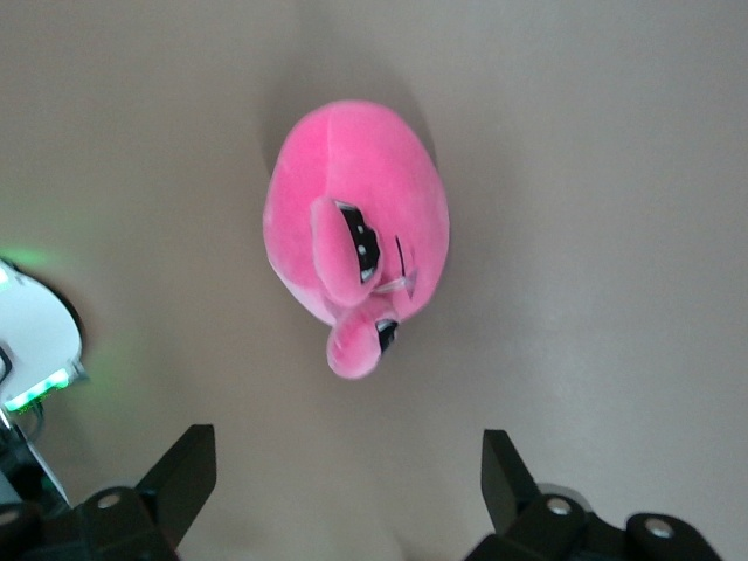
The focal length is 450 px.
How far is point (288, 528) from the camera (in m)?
0.670
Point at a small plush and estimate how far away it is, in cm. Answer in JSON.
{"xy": [357, 219], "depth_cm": 26.2}
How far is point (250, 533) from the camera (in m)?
0.697
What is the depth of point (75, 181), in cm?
47.6
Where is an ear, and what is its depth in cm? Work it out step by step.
Position in the image: (362, 336)
Endpoints: (336, 373), (385, 301)
Apparent span = sqrt((385 - 336)**2 + (373 - 301)**2) = 87 px
True span ~ 5.8 cm
Depth = focal length * true span / apparent span = 450 * 5.8 / 87 = 30.0 cm
